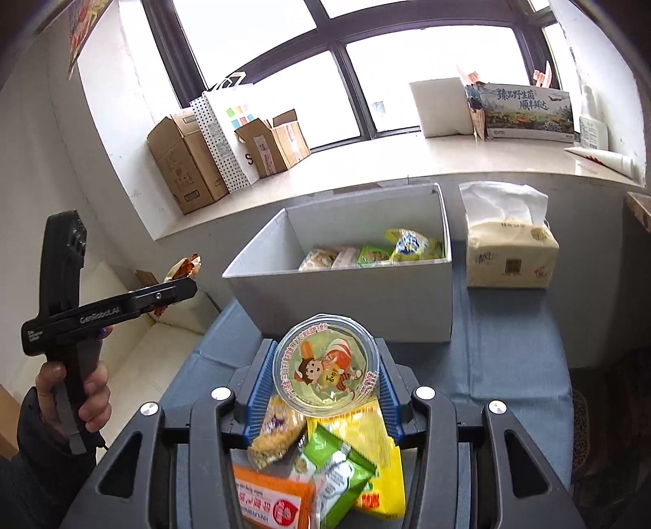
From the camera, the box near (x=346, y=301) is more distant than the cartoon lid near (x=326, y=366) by 17.1 centimetres.
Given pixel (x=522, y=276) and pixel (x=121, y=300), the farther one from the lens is pixel (x=522, y=276).
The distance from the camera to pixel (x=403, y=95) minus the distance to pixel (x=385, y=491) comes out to 54.6 centimetres.
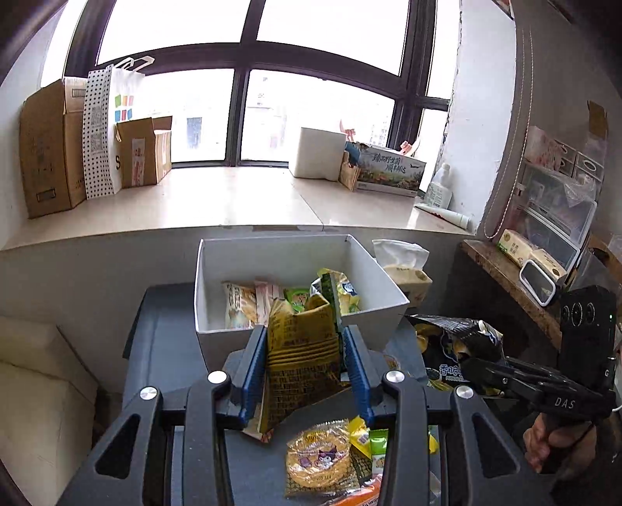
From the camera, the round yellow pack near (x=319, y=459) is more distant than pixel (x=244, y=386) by 13.9 centimetres.
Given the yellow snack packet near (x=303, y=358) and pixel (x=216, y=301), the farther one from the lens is pixel (x=216, y=301).
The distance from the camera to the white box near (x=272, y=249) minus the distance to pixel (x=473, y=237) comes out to -20.5 centimetres.
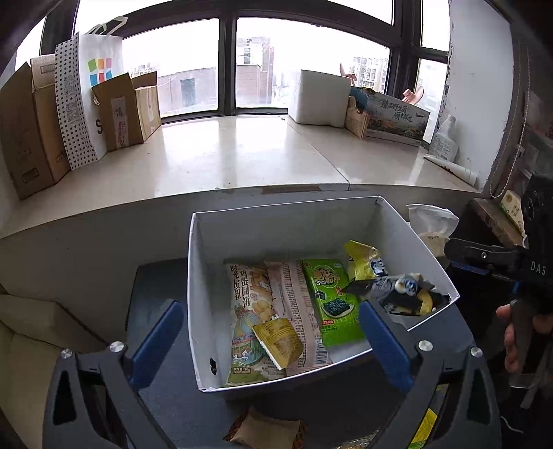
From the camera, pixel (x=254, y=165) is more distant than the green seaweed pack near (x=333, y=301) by 6.5 centimetres.
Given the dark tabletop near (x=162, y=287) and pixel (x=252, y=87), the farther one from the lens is pixel (x=252, y=87).
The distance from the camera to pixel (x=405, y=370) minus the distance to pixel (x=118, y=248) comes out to -24.4 centimetres.
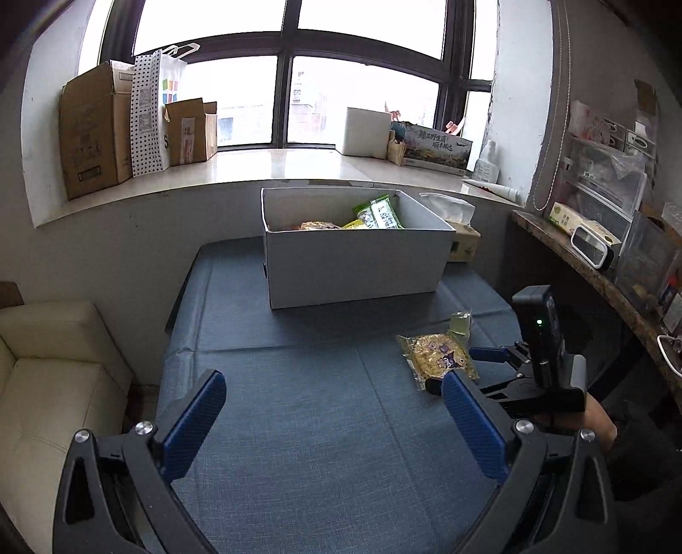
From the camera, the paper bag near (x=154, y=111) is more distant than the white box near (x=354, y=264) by 10.1 centimetres.
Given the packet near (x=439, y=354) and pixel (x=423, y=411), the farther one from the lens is the packet near (x=439, y=354).
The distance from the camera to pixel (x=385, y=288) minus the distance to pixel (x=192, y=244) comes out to -9.7 centimetres.
